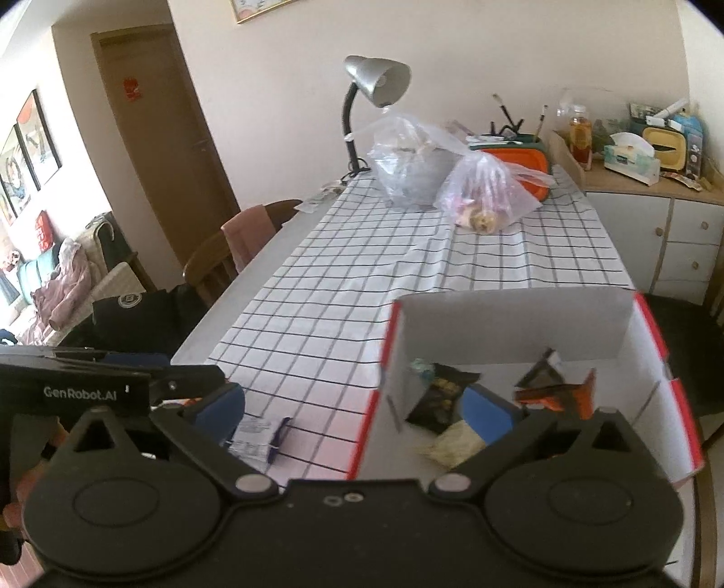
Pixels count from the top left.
Question: what is distance of the spot at pixel (459, 47) to the camera
I need it in centimeters. Roughly is fine. Format: JSON
Answer: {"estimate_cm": 76}

Question: Locate any box and estimate the distance from the camera (centimeters). Format: JSON
Answer: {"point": [512, 326], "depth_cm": 34}

